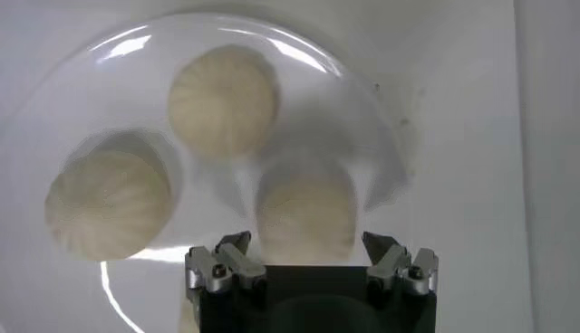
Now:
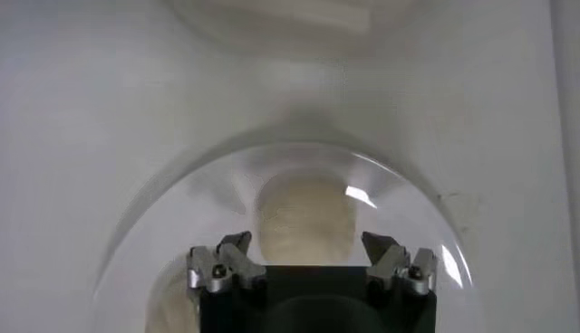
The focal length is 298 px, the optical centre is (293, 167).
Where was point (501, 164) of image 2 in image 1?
[442, 57]
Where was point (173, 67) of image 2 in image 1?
out of view
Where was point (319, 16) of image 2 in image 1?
out of view
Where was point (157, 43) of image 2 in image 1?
out of view
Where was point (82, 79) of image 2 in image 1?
out of view
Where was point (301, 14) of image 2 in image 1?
out of view
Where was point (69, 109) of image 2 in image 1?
out of view
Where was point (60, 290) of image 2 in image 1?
out of view
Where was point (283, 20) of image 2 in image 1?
out of view
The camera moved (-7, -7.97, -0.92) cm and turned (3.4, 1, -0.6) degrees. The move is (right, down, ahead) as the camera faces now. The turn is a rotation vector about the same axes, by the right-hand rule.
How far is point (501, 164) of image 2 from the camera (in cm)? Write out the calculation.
Match in image 1: (442, 57)
Lens distortion: small
Without the rotation = (442, 57) rotated by (-3.4, -1, 0.6) degrees = (434, 79)
Shift in y = 79 − 164 = -85 px
Pixels from centre = 79 − 167 = -88 px
Depth = (focal length × move down − pixels from centre × move ahead) / shift = (298 × (-7.97) − (-88) × (-0.92)) / (-85) = (-2375.06 − 80.96) / (-85) = -2456.02 / (-85) = 28.9 cm
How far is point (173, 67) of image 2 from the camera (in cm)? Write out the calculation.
Match in image 1: out of view, so can't triangulate
Depth ≈ 25.3 cm
